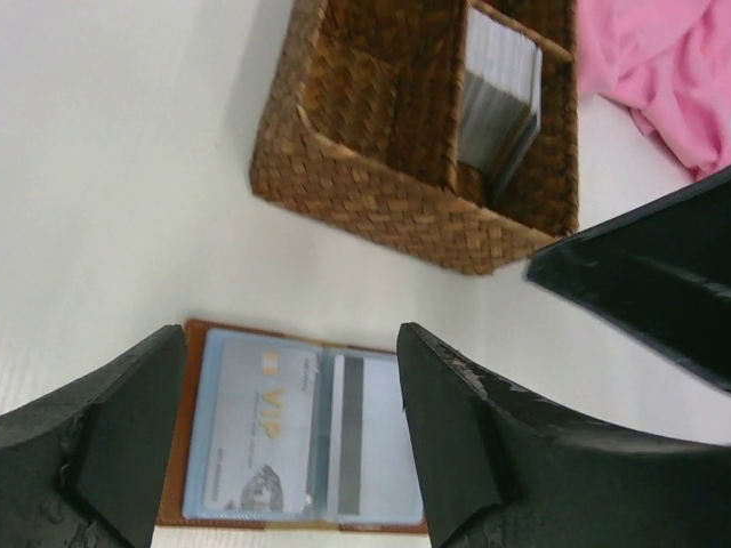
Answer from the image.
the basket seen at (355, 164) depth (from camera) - 0.250 meters
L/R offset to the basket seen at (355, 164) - Right 0.032 meters
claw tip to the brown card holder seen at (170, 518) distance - 0.147 meters
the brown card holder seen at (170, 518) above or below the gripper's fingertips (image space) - Below
